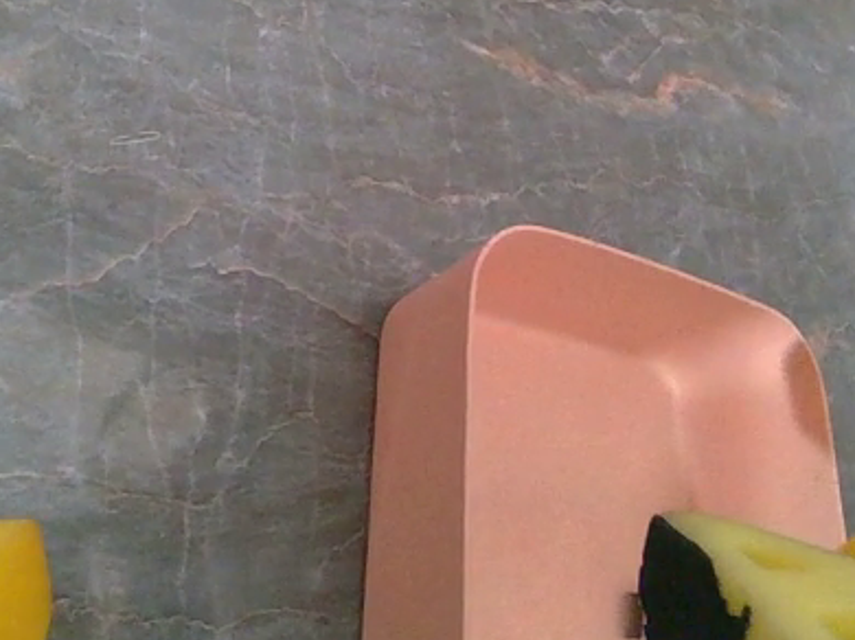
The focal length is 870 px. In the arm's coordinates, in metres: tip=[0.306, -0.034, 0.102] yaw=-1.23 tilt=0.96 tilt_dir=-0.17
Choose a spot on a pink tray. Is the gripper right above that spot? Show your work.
Pink tray: pixel (573, 391)
Where the gripper would land: (74, 558)
Gap right in the image ~ 0.140 m
Gap up in the image ~ 0.045 m
Image right, in the arm's axes = (cos(yaw), sin(yaw)) = (cos(-1.23), sin(-1.23)) = (0.334, -0.942)
Image up, in the arm's axes = (-sin(yaw), cos(yaw)) = (0.942, 0.334)
Move = gap right * image right + gap up * image up = 0.140 * (0.334, -0.942) + 0.045 * (0.942, 0.334) = (0.089, -0.117) m
New position = tip + move = (0.306, -0.034) + (0.089, -0.117) = (0.395, -0.151) m
Length of the move = sqrt(0.089**2 + (-0.117)**2) = 0.147 m
Lined up (within 0.02 m)? 0.147 >= 0.02, so no
